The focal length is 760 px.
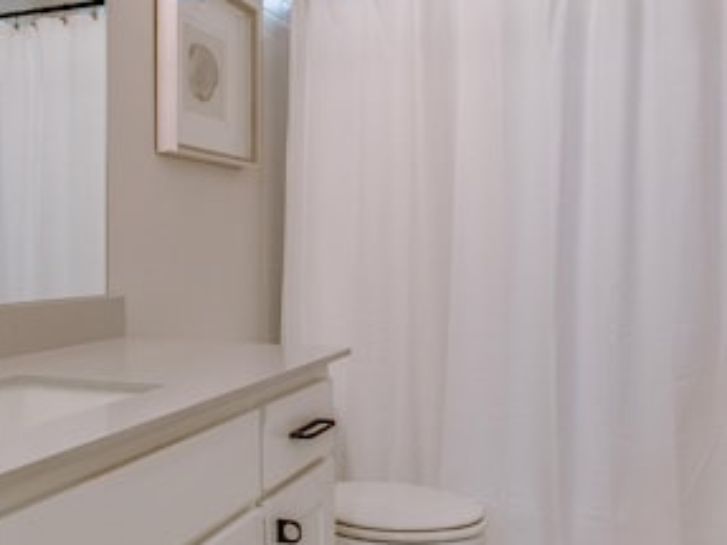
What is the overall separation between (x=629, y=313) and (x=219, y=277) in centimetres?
115

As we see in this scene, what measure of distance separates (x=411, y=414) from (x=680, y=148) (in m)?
1.07

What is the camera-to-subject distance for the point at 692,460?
2.15m

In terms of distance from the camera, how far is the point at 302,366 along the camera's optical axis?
1286 mm

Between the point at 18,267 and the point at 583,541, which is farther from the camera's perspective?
the point at 583,541

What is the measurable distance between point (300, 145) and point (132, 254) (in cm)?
87

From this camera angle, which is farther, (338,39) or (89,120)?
(338,39)

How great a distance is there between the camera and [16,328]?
135 centimetres

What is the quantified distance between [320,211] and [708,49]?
1.17 meters

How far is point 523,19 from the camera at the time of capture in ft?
7.49

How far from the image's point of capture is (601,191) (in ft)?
7.26

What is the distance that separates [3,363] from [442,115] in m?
1.53

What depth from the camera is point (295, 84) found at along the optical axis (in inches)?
96.3

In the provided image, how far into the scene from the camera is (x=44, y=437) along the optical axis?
757 millimetres

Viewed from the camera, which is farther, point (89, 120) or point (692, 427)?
point (692, 427)

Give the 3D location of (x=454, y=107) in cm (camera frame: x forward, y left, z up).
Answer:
(234, -27, 50)

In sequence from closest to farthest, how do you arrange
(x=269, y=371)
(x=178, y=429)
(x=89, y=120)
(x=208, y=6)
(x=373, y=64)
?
(x=178, y=429) → (x=269, y=371) → (x=89, y=120) → (x=208, y=6) → (x=373, y=64)

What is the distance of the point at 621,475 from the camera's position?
220 centimetres

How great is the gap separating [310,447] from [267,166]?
1.29 meters

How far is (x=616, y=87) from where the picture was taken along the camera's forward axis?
2.20 meters

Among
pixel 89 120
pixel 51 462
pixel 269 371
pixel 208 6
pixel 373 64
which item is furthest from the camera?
pixel 373 64

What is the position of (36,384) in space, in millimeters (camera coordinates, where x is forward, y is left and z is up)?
(1159, 513, -175)

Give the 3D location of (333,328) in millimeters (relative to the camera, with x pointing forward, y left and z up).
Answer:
(2395, 102, -175)
